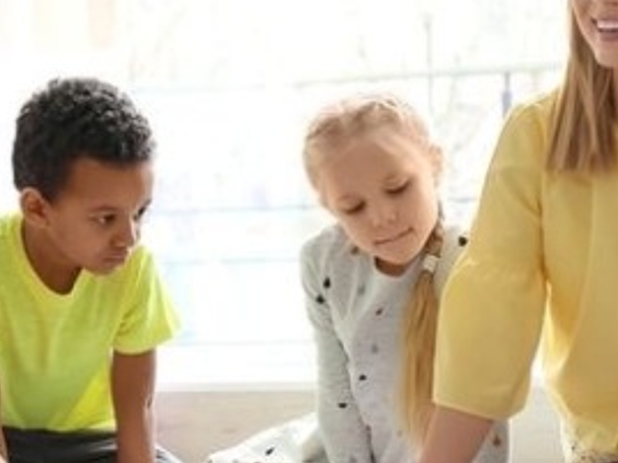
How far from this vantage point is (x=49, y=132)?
7.75 feet

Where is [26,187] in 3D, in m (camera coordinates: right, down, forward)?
(-0.34, -0.05, 2.41)

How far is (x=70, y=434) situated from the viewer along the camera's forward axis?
262 centimetres

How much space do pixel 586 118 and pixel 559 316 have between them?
9.4 inches

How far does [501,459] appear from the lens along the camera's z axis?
2413mm

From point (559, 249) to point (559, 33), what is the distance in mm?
1460

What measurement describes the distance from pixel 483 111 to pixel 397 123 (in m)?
1.25

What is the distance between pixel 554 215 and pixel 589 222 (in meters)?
0.04

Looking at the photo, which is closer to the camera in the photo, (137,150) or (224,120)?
(137,150)

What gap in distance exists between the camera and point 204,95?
373 centimetres

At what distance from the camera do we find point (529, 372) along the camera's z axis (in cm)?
228

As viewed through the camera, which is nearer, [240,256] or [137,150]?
[137,150]

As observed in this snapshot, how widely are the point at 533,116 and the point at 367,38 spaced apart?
1.40 metres

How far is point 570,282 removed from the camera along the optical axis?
2.29 meters

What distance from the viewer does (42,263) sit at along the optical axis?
99.0 inches

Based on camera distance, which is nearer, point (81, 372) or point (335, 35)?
point (81, 372)

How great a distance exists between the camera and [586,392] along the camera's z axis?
231 centimetres

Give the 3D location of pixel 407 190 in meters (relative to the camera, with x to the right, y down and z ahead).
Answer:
(0.12, -0.05, 2.50)

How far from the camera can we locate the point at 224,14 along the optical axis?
3700 millimetres

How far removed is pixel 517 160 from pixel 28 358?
27.2 inches

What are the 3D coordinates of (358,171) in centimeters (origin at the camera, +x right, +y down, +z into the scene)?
(6, -7, 247)
